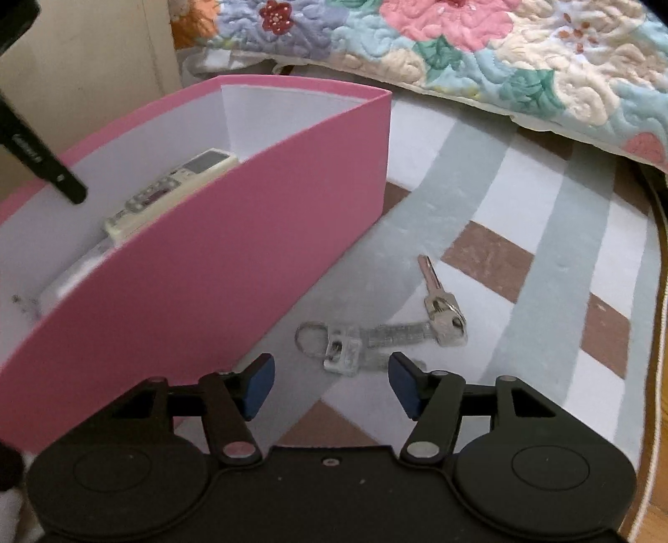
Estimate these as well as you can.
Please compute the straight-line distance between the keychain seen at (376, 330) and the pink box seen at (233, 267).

3.8 in or so.

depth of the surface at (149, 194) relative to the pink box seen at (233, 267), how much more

I'd say 4.1 in.

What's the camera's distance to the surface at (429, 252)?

I'd estimate 9.1 in.

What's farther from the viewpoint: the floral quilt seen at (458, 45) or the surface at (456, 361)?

The floral quilt seen at (458, 45) is farther.

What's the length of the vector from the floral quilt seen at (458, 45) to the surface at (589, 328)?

Close to 11.0 in.

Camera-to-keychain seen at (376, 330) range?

7.5 in from the camera.

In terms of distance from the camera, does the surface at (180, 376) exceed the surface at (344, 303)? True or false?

False

